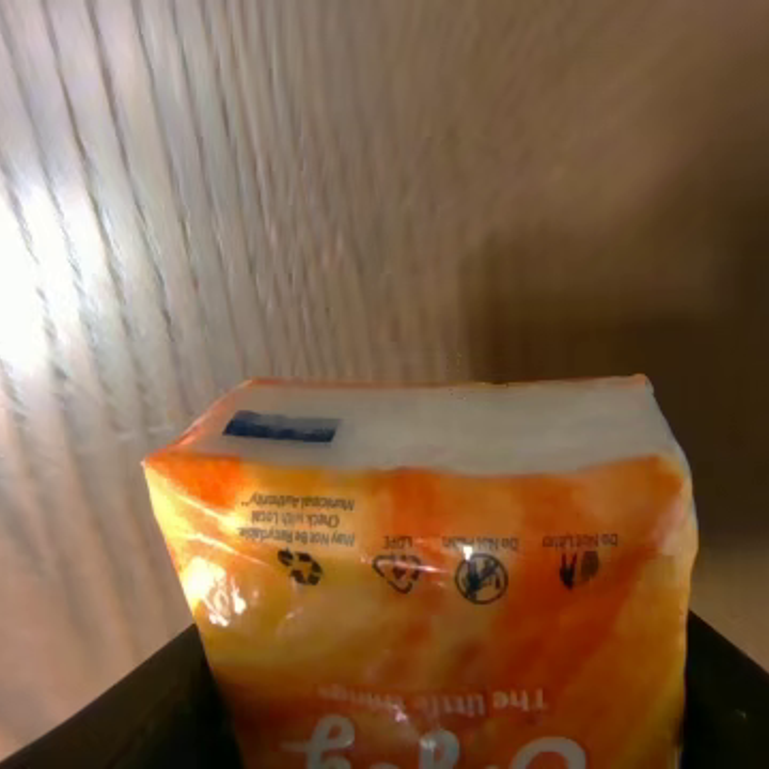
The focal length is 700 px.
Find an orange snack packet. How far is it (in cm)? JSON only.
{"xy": [432, 535], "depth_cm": 6.2}
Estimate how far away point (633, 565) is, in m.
0.063
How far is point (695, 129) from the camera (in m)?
0.117
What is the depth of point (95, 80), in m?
0.114
